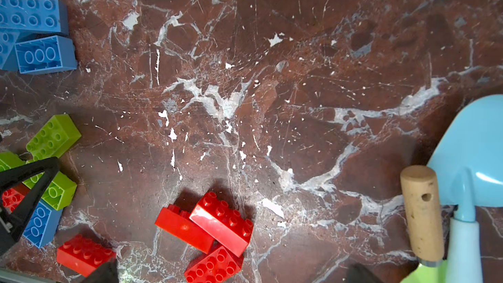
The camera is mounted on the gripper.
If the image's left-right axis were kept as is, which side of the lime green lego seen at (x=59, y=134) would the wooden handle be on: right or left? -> right
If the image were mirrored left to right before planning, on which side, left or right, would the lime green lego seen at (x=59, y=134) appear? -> right
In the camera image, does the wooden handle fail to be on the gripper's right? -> no
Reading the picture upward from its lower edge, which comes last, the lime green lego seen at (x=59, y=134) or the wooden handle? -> the lime green lego
